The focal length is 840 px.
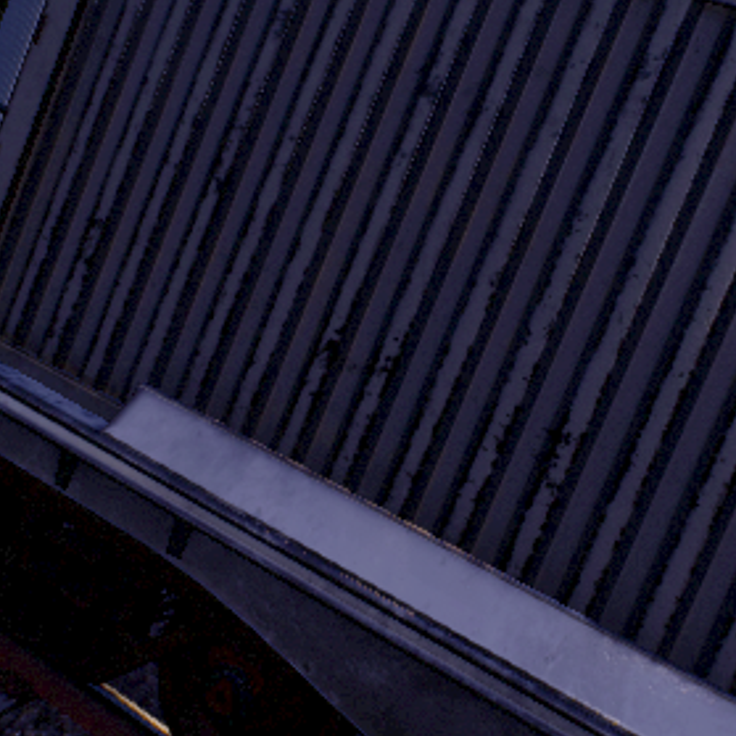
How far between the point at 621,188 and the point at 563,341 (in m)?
0.64

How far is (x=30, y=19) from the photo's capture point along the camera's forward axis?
41.9 ft

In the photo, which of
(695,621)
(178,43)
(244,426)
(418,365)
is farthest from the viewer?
(178,43)

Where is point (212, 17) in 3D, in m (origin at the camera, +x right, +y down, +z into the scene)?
(-0.72, -1.67, 4.08)

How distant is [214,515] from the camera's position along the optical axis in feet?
11.9

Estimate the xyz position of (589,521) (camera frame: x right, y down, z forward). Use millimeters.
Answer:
(863, 587, 3184)

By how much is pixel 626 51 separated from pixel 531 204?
70 cm

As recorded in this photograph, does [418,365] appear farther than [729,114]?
Yes

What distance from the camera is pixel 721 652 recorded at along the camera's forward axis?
9.62 feet

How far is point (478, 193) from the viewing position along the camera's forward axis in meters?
3.46

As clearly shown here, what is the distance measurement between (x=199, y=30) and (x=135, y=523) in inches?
91.8

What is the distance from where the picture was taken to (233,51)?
4.01 meters

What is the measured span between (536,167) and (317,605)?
2003 mm

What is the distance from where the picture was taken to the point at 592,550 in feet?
10.3

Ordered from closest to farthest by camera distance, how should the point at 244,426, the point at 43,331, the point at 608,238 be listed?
the point at 608,238
the point at 244,426
the point at 43,331

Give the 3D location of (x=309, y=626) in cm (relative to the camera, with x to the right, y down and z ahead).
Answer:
(-22, 107, 355)

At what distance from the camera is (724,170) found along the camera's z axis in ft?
9.99

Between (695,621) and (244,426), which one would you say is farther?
(244,426)

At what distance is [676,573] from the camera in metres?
3.01

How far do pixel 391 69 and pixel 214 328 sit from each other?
139cm

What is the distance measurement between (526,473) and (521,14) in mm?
1868

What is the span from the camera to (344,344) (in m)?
3.67
